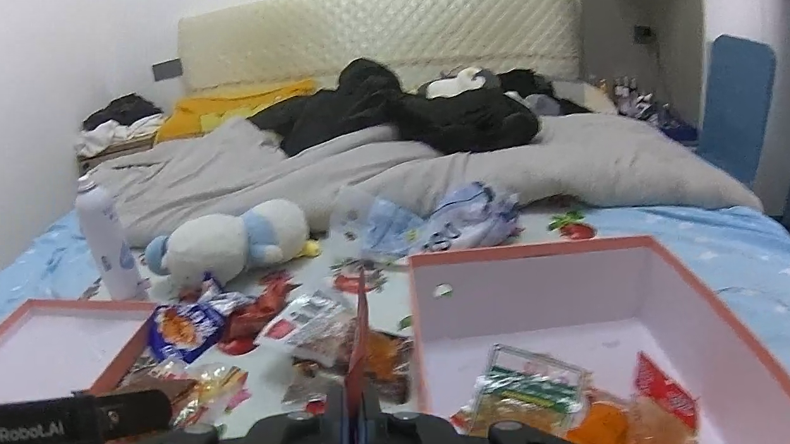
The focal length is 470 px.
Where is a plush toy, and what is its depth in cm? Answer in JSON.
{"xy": [270, 234], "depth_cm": 70.8}
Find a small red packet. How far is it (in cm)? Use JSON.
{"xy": [653, 383], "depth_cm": 37.5}
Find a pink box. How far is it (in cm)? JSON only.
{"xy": [593, 303], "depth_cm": 52.0}
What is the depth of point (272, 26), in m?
1.82
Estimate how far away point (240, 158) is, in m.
1.10
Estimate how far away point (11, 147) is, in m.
1.43
